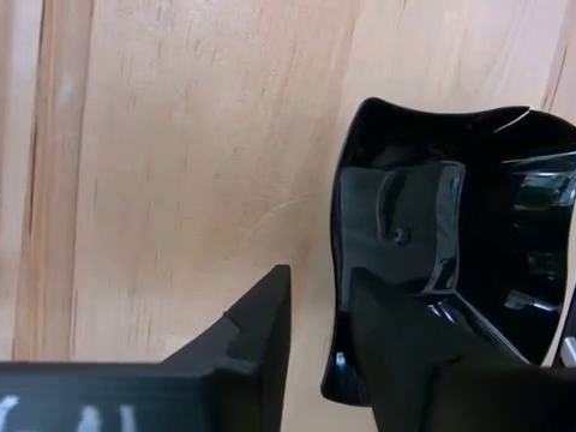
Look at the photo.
the glossy black wavy-rimmed plate seen at <463, 228> range from camera (mm): 121
depth at the spot at pixel <411, 155> (mm): 105
the spot at pixel <99, 49> depth value (mm): 104
the spot at pixel <198, 174> distance from viewpoint (mm): 119
range to the spot at pixel <177, 261> (mm): 121
the spot at pixel <97, 285> depth (mm): 115
